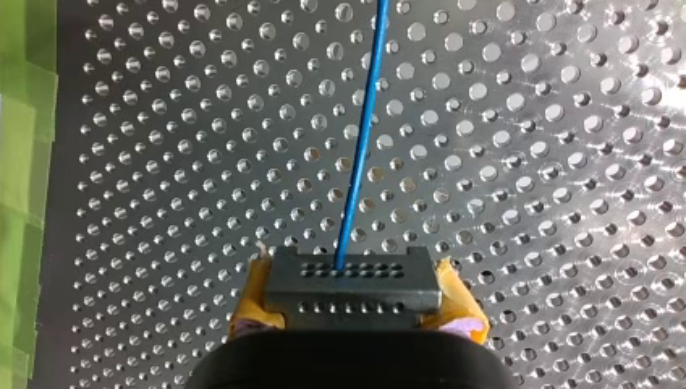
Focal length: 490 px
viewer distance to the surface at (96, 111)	12.3 inches
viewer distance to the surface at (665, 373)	11.2 inches
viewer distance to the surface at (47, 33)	11.9 inches
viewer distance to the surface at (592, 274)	10.9 inches
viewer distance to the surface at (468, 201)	11.0 inches
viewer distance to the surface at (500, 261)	11.2 inches
